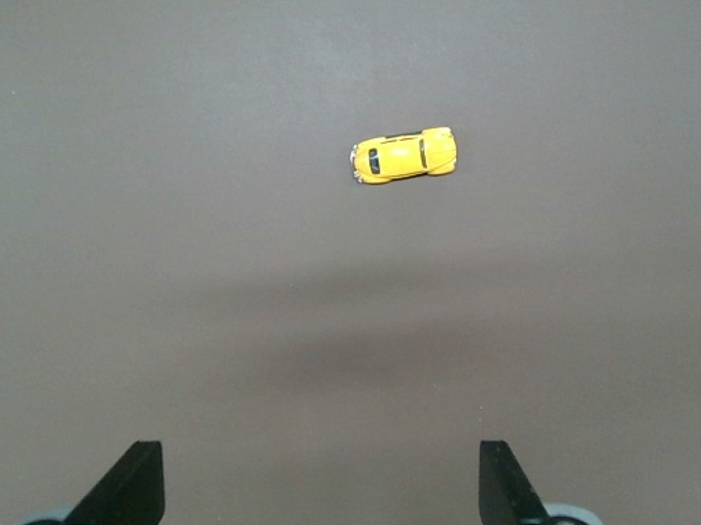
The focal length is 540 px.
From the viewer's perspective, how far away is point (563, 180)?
0.57m

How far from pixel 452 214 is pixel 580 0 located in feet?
0.83

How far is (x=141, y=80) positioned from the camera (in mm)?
554

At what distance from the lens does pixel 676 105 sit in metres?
0.56

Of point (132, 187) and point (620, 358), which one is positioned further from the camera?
point (620, 358)

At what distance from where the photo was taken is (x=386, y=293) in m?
0.60

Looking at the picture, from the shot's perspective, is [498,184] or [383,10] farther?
[498,184]

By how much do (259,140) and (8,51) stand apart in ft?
0.90

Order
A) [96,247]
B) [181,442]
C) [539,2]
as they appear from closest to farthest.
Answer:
[539,2] → [96,247] → [181,442]

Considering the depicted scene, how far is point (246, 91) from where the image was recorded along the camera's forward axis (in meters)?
0.56

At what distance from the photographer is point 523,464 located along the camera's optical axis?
64.0cm

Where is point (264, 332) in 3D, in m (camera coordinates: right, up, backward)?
(-0.097, -0.078, -0.609)

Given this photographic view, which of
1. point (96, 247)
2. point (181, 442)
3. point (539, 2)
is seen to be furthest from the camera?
point (181, 442)

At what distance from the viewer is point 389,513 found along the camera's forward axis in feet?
2.15

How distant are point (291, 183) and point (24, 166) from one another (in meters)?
0.29

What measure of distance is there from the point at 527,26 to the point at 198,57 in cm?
34.2

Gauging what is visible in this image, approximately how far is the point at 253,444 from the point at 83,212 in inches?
12.84

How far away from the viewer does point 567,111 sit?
0.56m

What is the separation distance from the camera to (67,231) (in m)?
0.59

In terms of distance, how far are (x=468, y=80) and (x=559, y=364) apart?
335 mm

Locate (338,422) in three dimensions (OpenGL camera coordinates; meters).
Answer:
(-0.015, -0.186, -0.631)

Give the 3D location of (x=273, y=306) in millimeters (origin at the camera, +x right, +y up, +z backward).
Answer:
(-87, -48, -603)

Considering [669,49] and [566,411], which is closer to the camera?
[669,49]
